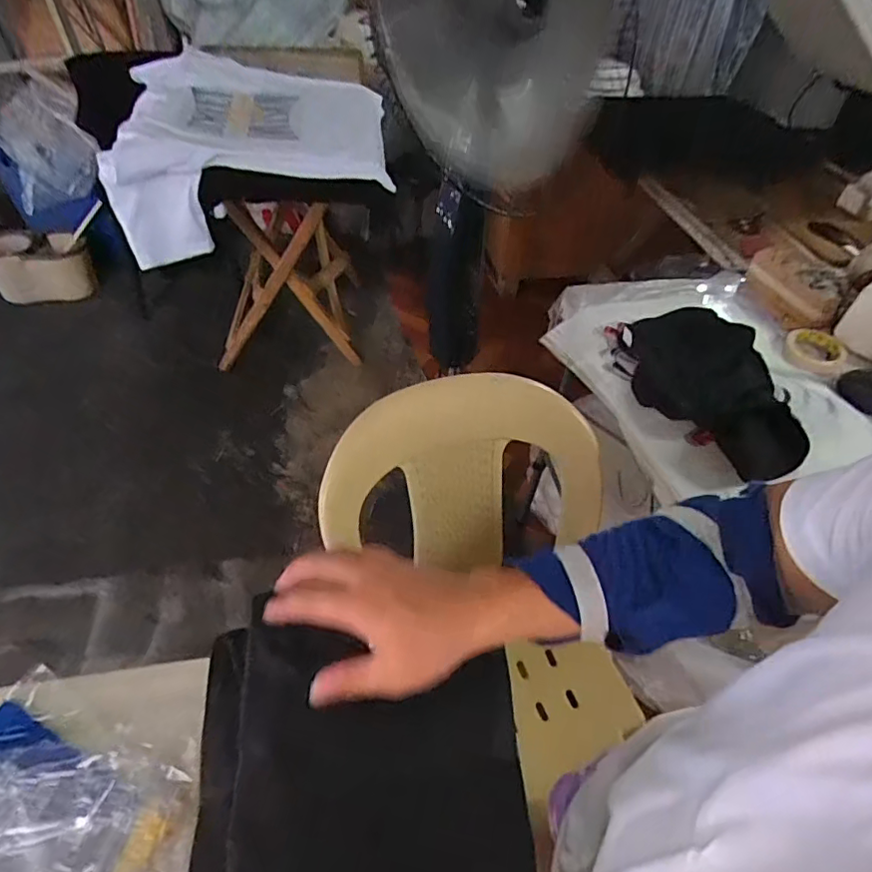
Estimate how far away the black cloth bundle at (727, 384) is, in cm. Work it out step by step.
Endpoints: (671, 311), (757, 482)
True size ≈ 30.6 cm
Apparent size = √((757 - 671)² + (482 - 311)²) = 191 px
Focal length ≈ 560 px
Distance from the camera = focal length · true size / apparent size = 560 · 30.6 / 191 = 89.7 cm
